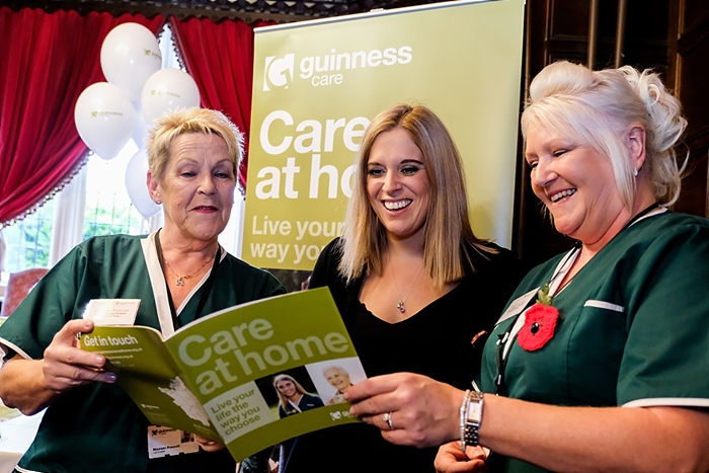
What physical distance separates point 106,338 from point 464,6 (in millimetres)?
1794

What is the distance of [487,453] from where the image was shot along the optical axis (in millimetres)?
1357

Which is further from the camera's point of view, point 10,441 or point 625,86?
point 10,441

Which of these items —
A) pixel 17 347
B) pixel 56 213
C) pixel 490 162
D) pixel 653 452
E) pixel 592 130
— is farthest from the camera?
pixel 56 213

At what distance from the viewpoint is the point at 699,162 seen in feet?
7.53

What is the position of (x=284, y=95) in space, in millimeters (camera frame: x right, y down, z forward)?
(-306, -611, 2631)

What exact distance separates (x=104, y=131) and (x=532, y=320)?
397 cm

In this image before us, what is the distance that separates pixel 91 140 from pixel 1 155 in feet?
3.92

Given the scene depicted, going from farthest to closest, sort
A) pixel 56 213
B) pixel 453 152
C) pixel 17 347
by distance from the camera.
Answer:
pixel 56 213 > pixel 453 152 > pixel 17 347

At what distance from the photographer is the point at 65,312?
1515mm

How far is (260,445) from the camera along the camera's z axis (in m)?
1.11

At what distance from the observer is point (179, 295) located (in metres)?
1.58

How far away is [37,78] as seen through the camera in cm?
511

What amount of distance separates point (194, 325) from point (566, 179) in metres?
0.74

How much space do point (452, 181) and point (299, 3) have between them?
399 cm

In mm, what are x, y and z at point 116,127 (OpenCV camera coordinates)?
(-1714, -789, 4371)

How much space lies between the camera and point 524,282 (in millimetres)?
1452

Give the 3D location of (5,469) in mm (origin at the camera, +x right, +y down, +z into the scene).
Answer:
(-1012, 676, 1757)

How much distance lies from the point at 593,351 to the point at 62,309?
1.23 meters

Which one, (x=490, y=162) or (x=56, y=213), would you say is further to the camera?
(x=56, y=213)

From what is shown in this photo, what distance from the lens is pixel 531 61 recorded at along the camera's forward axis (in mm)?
2859

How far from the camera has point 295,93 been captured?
103 inches

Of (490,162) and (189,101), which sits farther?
(189,101)
